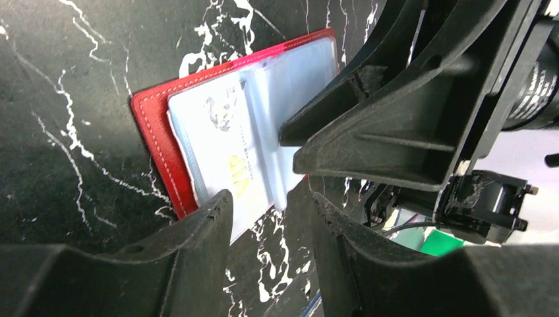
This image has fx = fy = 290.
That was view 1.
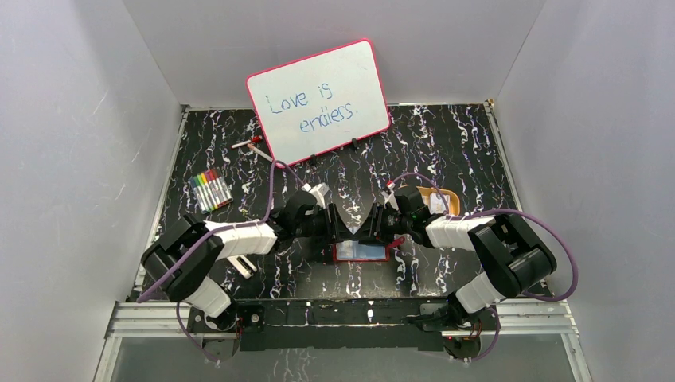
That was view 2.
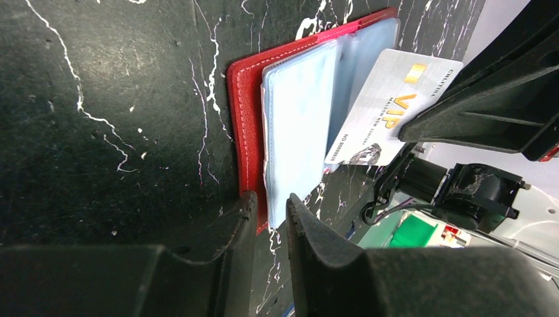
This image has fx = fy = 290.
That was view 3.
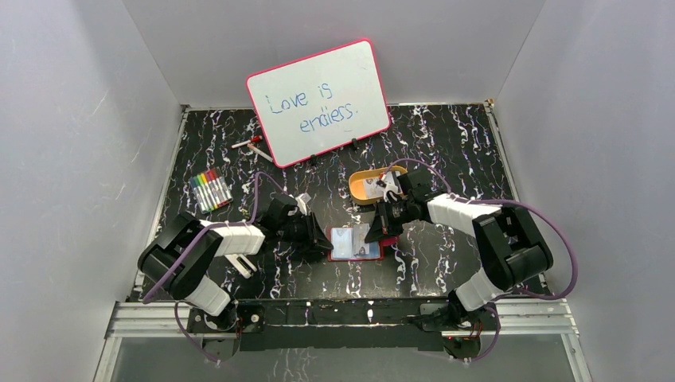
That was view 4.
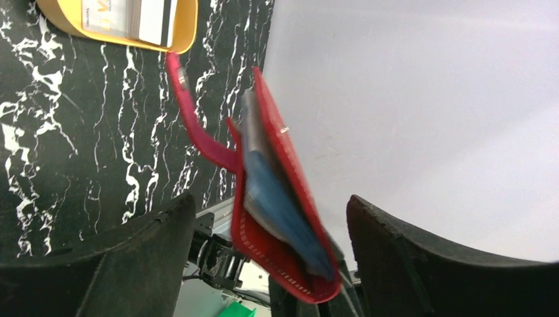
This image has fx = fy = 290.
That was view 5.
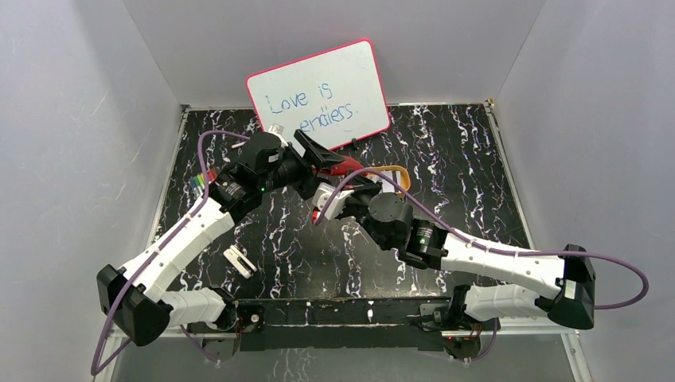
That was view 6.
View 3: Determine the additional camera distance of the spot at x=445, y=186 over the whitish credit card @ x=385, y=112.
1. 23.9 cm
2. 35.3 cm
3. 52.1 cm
1. 23.9 cm
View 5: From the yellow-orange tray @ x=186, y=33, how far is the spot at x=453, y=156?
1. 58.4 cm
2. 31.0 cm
1. 58.4 cm
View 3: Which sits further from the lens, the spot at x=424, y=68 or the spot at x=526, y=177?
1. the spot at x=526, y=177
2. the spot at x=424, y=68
1. the spot at x=526, y=177
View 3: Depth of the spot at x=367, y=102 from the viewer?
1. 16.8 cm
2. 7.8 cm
1. 16.8 cm
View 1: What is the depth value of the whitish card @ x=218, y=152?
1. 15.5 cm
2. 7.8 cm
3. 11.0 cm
1. 15.5 cm
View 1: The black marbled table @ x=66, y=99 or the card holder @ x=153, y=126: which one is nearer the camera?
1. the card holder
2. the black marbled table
2. the black marbled table
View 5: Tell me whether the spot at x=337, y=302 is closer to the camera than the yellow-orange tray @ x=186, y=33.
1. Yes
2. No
1. Yes
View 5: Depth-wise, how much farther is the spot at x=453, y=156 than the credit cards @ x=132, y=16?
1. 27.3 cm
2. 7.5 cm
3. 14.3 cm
1. 27.3 cm
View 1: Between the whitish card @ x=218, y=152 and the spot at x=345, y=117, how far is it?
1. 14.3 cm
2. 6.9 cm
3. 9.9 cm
2. 6.9 cm
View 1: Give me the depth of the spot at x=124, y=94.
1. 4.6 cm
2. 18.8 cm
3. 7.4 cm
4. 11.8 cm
4. 11.8 cm
